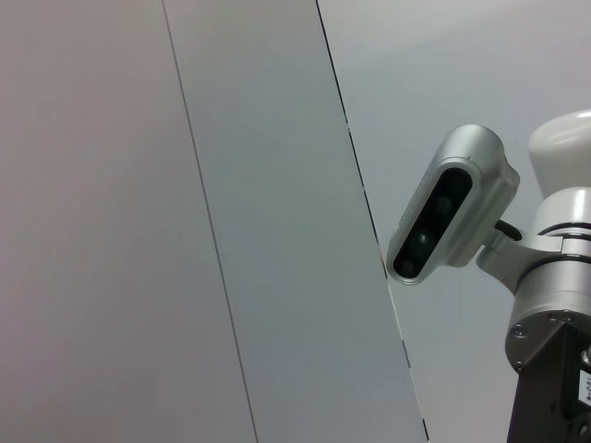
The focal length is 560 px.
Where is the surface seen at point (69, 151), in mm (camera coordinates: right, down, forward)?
(-172, -57, 445)

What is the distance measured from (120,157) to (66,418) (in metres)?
0.214

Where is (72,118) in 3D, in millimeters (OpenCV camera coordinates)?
(-174, -85, 456)

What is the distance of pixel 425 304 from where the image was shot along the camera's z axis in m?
0.859

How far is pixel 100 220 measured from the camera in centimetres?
45.1

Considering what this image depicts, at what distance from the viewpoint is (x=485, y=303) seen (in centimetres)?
81.2

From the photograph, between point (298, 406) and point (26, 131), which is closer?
point (26, 131)

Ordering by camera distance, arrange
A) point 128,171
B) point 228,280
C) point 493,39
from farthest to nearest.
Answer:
point 493,39 > point 228,280 > point 128,171

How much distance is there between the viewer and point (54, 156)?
432 mm

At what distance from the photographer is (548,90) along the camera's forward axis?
2.437 ft

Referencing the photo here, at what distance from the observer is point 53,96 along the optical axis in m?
0.446

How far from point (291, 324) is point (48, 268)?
0.302 meters

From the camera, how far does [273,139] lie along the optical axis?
0.698m

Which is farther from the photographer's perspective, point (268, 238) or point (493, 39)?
point (493, 39)

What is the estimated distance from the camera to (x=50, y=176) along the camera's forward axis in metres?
0.425

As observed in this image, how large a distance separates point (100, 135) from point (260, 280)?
23.0 centimetres

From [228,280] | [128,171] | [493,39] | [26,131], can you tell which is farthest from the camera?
[493,39]

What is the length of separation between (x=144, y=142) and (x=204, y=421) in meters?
0.254

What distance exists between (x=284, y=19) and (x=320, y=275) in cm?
36.8

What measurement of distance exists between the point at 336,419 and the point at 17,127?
0.474 metres

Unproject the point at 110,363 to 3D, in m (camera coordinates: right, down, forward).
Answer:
(-0.135, 0.105, 0.428)

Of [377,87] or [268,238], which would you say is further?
[377,87]

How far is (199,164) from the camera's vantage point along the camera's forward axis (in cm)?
57.0
